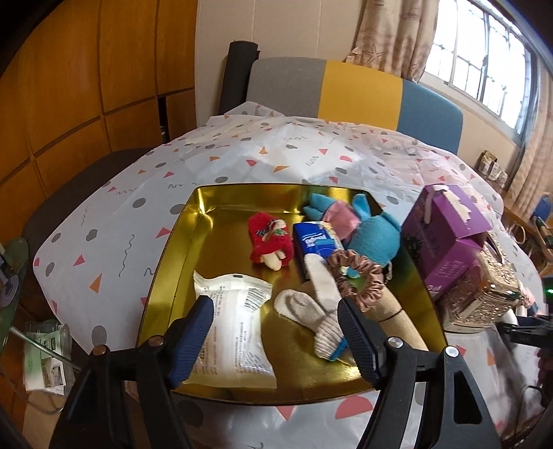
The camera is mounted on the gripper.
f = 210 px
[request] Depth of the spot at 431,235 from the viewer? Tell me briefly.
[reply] Roughly 7.7 inches from the viewpoint.
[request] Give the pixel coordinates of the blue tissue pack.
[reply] 316,242
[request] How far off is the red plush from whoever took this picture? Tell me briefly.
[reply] Approximately 9.4 inches.
